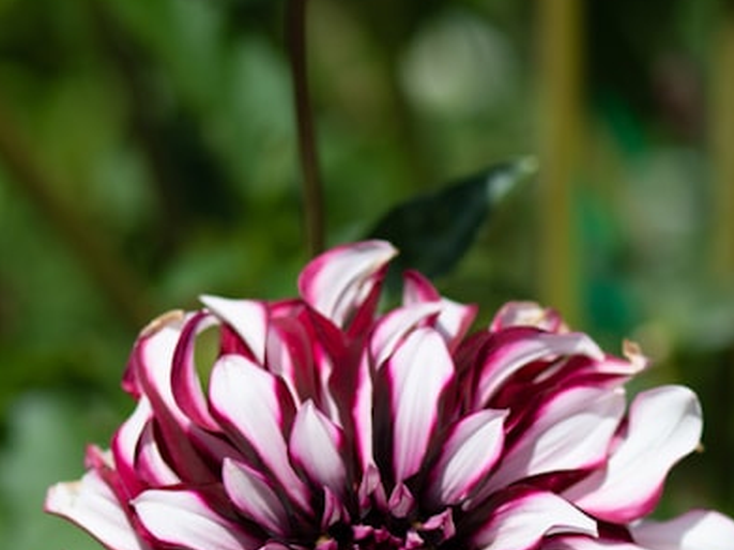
Say the depth of the spot at pixel (327,395). Give it in centimetres. Just the number.
Answer: 39.2
How far away does the magenta petal seen at (415,398) sit from the point where this was shot, in centimetres? Just the number.
Answer: 38.7
How far into the scene is the spot at pixel (323,492), counting from the camera, in centimetres? Just the number.
Answer: 39.8
Range to the spot at pixel (241,535), in centimetres? Just the number.
Answer: 39.0
please estimate depth for the spot at pixel (209,385)
Give it in centimetres. Just the number.
Answer: 38.3
